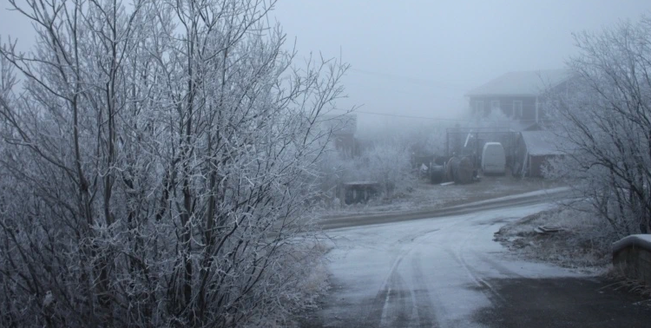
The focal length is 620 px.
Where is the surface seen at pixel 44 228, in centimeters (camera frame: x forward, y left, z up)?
(750, 346, -80)

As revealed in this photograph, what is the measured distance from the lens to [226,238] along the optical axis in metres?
6.76

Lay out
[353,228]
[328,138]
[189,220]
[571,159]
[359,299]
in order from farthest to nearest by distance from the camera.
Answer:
1. [353,228]
2. [571,159]
3. [359,299]
4. [328,138]
5. [189,220]

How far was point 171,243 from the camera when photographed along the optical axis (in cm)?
661

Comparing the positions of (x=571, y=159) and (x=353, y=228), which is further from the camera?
(x=353, y=228)

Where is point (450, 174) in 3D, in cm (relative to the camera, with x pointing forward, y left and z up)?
(3961, -795, -69)

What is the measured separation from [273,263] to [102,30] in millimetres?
3125

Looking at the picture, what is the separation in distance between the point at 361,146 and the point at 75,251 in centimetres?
4455

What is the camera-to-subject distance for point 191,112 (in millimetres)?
6392

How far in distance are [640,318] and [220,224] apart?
208 inches

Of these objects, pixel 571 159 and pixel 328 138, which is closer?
pixel 328 138

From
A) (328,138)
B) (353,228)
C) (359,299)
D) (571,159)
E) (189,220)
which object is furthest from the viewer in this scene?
(353,228)

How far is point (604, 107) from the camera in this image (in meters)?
12.6

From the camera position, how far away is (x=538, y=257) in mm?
13989

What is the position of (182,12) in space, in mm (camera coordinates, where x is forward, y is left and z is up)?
(6597, 1547, 1640)

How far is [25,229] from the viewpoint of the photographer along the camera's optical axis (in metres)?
7.47

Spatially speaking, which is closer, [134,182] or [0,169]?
[134,182]

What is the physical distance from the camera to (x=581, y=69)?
13348 millimetres

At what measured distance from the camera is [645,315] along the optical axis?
7.86 metres

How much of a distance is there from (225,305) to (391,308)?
2956 mm

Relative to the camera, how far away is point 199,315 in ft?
22.4

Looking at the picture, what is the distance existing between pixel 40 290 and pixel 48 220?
904 mm

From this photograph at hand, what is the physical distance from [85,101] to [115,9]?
46.4 inches
